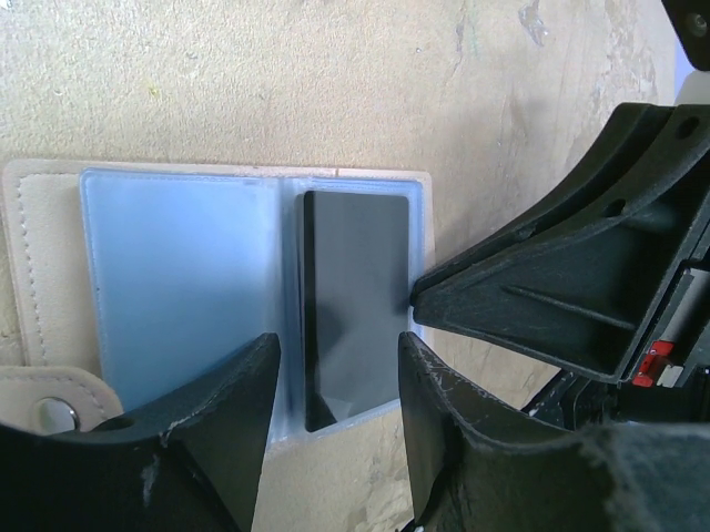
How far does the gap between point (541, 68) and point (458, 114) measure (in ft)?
0.334

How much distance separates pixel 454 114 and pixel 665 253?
0.117 m

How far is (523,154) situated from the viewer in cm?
26.8

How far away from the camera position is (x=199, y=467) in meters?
0.072

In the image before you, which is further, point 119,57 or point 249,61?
point 249,61

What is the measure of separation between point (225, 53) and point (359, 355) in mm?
116

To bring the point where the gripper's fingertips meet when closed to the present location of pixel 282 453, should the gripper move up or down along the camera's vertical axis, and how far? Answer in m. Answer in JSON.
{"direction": "down", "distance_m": 0.045}

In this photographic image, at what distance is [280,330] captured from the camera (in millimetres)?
151

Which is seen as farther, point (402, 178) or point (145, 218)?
point (402, 178)

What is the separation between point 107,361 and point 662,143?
0.187 m

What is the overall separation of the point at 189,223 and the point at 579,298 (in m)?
0.142

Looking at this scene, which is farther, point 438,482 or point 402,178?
point 402,178

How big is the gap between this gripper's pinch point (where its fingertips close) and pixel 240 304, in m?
0.035

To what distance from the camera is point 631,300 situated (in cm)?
15.7

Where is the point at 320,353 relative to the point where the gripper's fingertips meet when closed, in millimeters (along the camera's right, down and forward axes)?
(-7, 6, 10)

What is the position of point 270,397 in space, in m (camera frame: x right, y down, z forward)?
(-0.027, 0.039, 0.131)

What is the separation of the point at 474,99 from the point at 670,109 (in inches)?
3.65

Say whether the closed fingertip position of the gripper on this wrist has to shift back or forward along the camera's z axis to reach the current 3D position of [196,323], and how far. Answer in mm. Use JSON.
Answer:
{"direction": "back", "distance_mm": 19}

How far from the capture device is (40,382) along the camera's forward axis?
0.102 meters

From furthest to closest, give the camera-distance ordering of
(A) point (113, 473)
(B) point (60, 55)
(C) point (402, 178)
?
(C) point (402, 178) > (B) point (60, 55) > (A) point (113, 473)

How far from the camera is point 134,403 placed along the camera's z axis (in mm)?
119

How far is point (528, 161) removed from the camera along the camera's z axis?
0.273 metres

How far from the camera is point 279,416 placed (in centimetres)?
15.7

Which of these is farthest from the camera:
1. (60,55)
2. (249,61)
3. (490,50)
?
(490,50)

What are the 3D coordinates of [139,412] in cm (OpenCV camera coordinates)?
(-4.1, 2.7, 8.0)

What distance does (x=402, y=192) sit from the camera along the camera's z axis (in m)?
0.186

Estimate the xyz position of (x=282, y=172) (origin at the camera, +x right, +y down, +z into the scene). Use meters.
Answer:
(-0.028, -0.034, 0.152)
